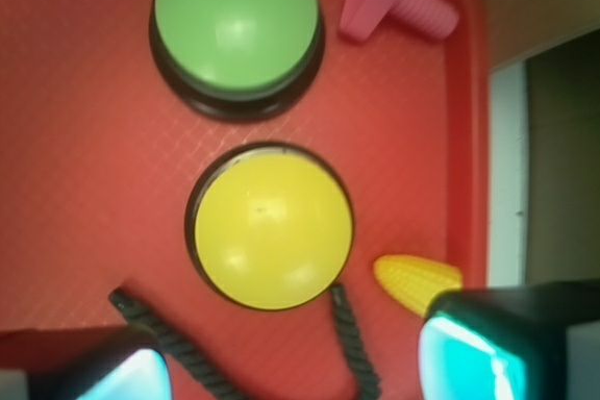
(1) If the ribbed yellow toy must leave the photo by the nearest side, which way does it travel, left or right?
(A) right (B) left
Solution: A
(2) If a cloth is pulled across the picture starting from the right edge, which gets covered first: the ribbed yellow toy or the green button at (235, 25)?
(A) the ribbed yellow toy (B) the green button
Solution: A
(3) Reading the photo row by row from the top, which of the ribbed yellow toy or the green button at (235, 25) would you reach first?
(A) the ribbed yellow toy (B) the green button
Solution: B
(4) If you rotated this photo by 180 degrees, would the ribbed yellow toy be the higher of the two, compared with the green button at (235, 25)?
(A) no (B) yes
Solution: B
